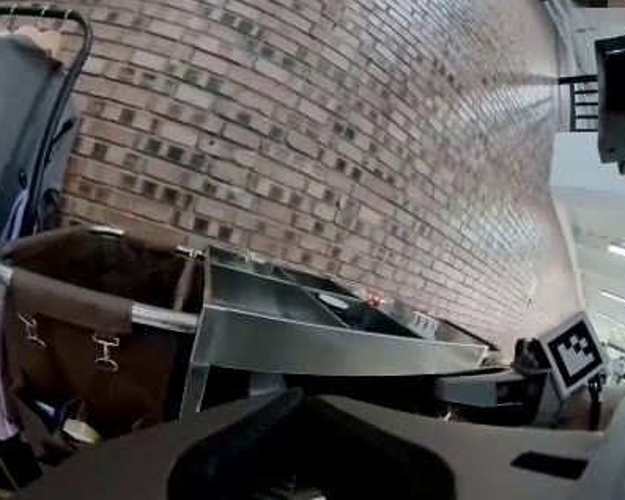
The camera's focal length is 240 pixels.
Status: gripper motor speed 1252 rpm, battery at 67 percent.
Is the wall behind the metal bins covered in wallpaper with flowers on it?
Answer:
No, the wall is made of bricks.
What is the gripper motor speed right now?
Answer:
The gripper motor speed is 1252 rpm.
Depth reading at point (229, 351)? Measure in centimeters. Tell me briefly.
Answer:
Roughly 26.1cm.
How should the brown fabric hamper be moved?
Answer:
Hold its metal frame, not the cloth.
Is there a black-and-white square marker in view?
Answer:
Yes, on the right side.
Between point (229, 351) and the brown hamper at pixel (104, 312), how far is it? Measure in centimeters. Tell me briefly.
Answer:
Straight line: 15.0cm.
